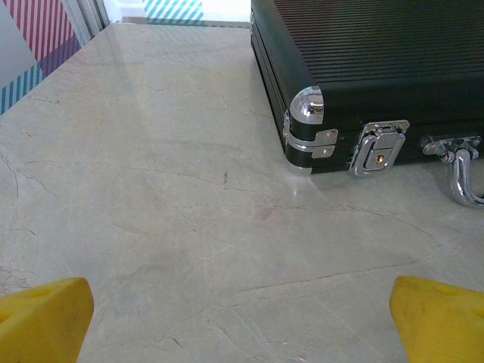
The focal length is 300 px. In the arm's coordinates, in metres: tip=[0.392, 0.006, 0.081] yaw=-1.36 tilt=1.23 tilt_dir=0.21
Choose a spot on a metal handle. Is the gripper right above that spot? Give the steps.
Metal handle: at (459, 166)
Going straight down, the gripper lands at: (240, 351)
Offset right in the picture: about 0.134 m
Offset up in the picture: about 0.092 m
Picture right, in the arm's axes = (cos(yaw), sin(yaw)) = (cos(-1.36), sin(-1.36)) = (0.209, -0.978)
Picture up, in the arm's axes = (-sin(yaw), cos(yaw)) = (0.978, 0.209)
Move = offset right * picture right + offset up * picture up = 0.134 * (0.209, -0.978) + 0.092 * (0.978, 0.209) = (0.118, -0.112) m
New position = tip + move = (0.392, 0.006) + (0.118, -0.112) = (0.510, -0.106) m
Distance to move = sqrt(0.118^2 + (-0.112)^2) = 0.163 m
Lined up (within 0.02 m)? 0.163 >= 0.02, so no
